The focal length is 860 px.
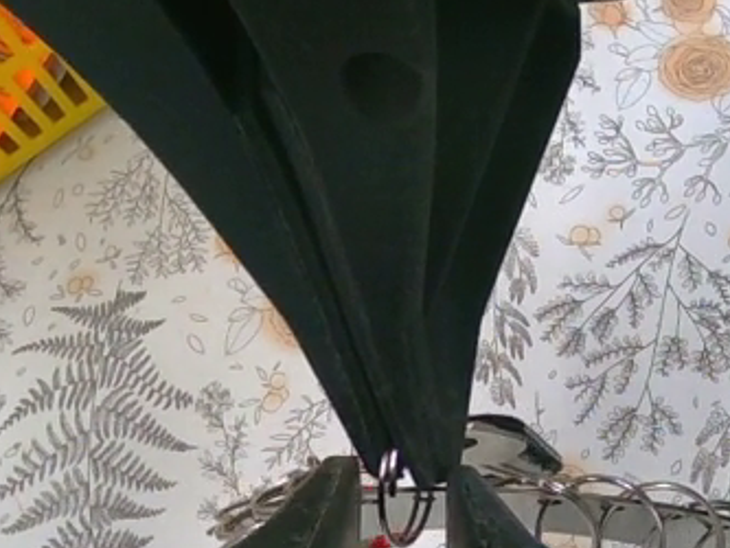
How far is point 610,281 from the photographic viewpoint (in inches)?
14.95

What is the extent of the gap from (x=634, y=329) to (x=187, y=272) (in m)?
0.213

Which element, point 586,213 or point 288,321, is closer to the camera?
point 288,321

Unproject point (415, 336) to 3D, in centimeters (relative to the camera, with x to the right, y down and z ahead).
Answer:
(0.7, 0.9, 11.9)

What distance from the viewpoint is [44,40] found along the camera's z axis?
9.5 cm

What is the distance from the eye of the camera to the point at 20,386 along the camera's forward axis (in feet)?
1.365

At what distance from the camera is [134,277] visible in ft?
1.416

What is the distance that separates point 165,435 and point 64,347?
7.3 centimetres

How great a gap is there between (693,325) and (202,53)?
316 millimetres

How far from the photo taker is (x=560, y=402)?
359mm

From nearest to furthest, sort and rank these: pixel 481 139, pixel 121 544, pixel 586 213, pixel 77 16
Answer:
pixel 77 16 < pixel 481 139 < pixel 121 544 < pixel 586 213

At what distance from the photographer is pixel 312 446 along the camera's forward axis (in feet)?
1.223

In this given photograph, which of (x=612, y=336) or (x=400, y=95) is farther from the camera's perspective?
(x=612, y=336)

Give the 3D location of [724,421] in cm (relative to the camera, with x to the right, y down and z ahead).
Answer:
(14.8, 6.0, 34.1)

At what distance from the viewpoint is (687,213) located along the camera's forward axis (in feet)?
1.270

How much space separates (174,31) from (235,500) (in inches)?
12.10

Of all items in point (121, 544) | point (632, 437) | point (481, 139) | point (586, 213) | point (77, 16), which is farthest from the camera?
point (586, 213)

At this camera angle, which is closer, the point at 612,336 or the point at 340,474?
the point at 340,474

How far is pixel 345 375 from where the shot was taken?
0.126 m

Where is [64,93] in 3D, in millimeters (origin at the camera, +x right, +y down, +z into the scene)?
(-148, -88, 446)

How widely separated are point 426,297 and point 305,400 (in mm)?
271

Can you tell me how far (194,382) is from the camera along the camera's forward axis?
15.69 inches

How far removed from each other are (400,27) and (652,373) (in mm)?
305
